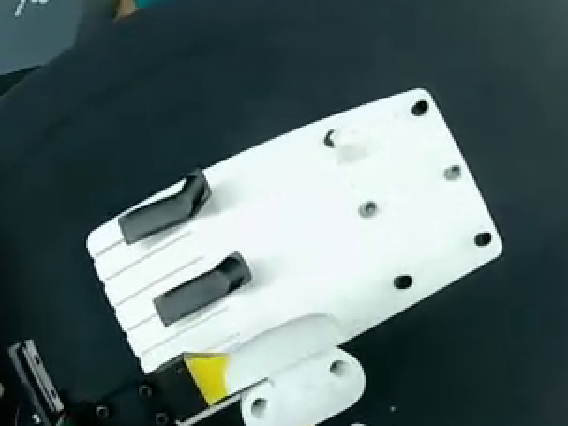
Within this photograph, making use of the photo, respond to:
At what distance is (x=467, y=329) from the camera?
28.8cm

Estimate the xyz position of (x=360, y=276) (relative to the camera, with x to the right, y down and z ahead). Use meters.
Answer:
(0.056, 0.047, 0.283)

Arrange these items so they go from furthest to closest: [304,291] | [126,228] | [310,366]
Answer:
[304,291] → [126,228] → [310,366]

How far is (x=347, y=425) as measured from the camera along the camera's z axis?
0.881 feet

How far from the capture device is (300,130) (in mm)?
301

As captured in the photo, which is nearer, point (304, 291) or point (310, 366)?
point (310, 366)

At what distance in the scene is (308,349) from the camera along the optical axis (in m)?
0.13

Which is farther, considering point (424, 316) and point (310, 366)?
point (424, 316)

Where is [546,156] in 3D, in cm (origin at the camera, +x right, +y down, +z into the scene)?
(25.0, -6.8, 32.6)

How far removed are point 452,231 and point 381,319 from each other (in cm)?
9.2

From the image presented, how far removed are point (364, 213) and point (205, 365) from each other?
18.5cm

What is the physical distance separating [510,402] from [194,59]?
0.41 metres

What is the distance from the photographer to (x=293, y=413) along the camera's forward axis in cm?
13.4

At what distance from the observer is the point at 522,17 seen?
1.182 ft

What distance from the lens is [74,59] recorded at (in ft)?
1.03

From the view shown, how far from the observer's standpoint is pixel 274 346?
0.427ft

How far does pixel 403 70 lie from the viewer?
32.8 centimetres

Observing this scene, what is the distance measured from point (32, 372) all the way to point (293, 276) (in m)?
0.19

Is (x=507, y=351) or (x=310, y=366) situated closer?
(x=310, y=366)

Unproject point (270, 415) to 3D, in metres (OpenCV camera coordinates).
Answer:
(-0.007, 0.074, 0.133)

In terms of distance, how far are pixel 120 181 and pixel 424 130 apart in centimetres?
24.5

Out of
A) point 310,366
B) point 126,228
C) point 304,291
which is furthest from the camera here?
point 304,291

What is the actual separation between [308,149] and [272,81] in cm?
7.0
